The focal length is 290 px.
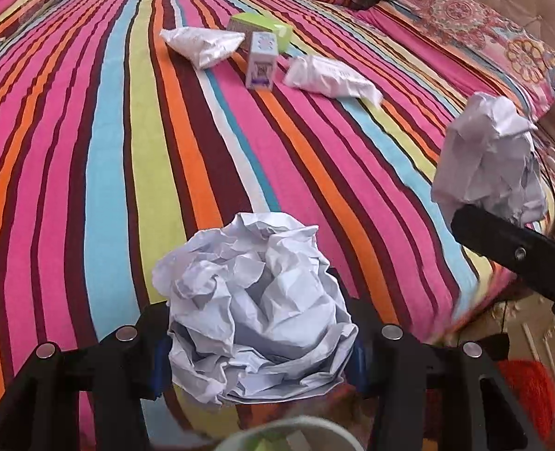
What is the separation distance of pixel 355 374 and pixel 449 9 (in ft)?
3.18

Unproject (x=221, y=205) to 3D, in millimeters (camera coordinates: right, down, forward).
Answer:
(-38, -14, 195)

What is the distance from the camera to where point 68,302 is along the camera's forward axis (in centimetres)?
13.3

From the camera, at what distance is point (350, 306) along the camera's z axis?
92mm

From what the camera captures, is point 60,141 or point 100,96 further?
point 100,96

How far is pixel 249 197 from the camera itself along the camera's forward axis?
0.20 metres

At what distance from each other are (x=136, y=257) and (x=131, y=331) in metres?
0.10

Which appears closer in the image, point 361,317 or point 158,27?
point 361,317

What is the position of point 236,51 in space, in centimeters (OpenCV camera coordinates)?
(-5.5, -24.9, 35.4)

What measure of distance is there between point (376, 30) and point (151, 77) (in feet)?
2.50

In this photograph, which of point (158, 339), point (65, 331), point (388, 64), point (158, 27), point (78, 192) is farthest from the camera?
point (388, 64)

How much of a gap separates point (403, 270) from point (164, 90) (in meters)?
0.29

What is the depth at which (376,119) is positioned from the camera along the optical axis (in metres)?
0.32

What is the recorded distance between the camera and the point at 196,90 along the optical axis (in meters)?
0.27

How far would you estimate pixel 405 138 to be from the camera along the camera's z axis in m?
0.31

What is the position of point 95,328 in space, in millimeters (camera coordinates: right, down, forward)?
(-103, 61, 132)

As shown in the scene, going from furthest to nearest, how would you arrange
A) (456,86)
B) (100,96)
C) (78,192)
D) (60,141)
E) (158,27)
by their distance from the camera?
(456,86) → (158,27) → (100,96) → (60,141) → (78,192)

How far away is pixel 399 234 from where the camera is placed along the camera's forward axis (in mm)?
218

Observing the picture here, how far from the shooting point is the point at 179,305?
2.81 inches

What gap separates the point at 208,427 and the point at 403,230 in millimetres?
200

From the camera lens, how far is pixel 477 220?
0.333ft

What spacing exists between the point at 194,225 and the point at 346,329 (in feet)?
0.43
